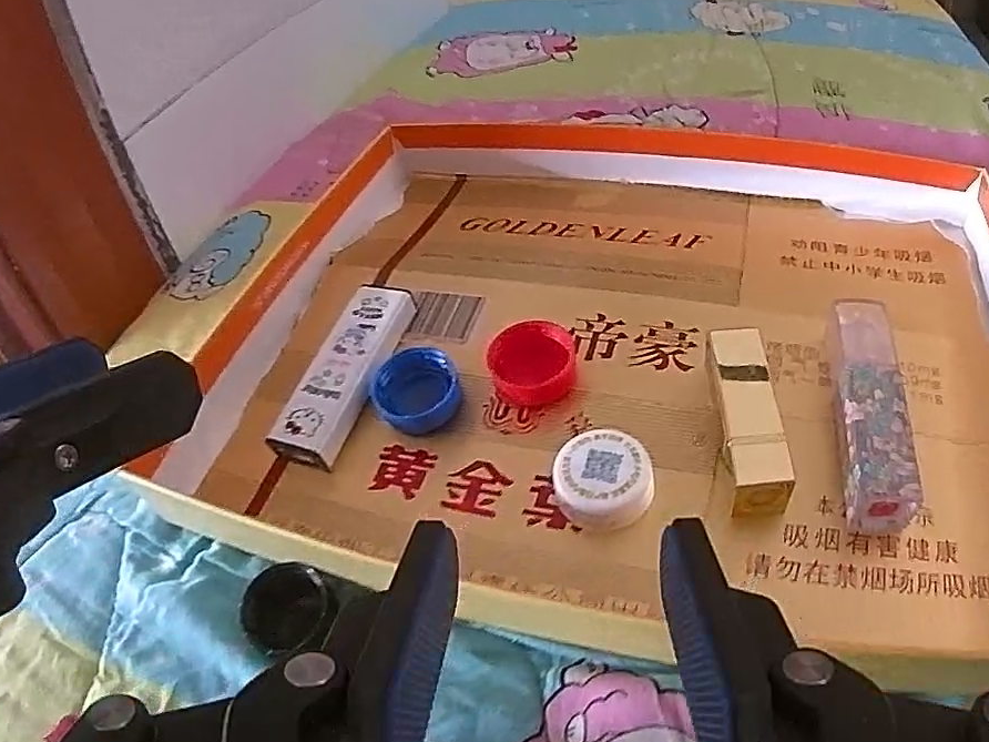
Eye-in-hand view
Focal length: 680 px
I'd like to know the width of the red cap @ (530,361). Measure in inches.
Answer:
1.2 inches
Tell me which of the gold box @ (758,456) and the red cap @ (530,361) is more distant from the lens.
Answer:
the red cap
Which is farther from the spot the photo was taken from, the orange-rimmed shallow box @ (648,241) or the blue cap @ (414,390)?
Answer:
the orange-rimmed shallow box
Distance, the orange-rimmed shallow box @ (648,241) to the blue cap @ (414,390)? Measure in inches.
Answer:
4.7 inches
